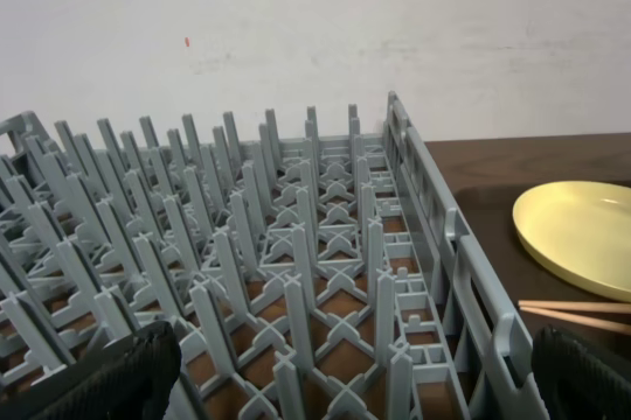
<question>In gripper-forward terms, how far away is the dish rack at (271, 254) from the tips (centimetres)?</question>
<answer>23.3</answer>
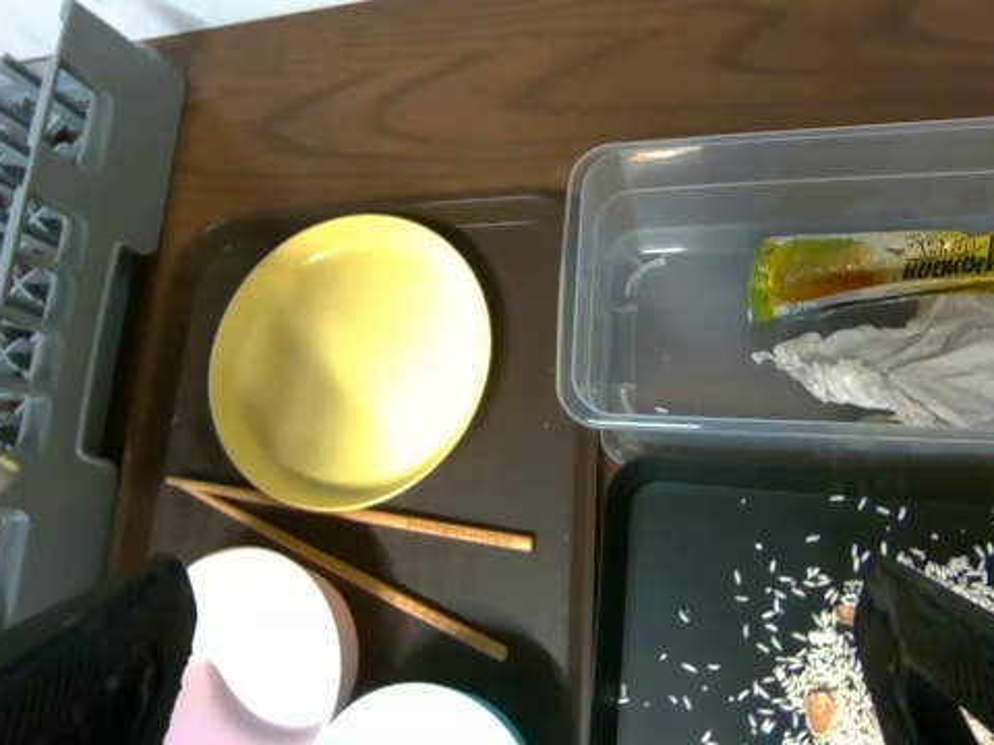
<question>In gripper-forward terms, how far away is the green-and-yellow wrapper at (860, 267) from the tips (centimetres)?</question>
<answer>26.3</answer>
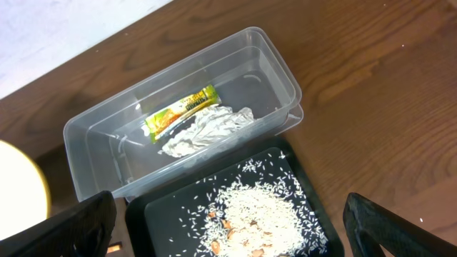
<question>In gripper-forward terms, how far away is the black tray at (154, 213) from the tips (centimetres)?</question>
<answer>21.1</answer>
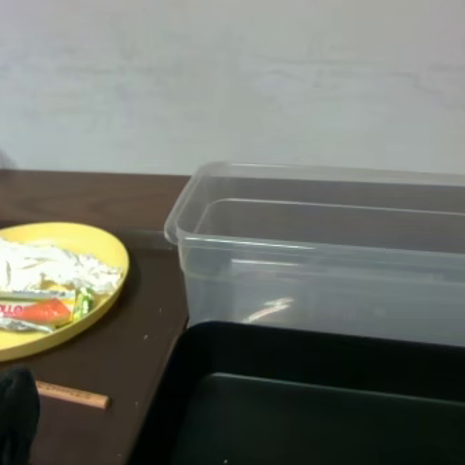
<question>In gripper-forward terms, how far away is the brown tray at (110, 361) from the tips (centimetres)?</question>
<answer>18.5</answer>
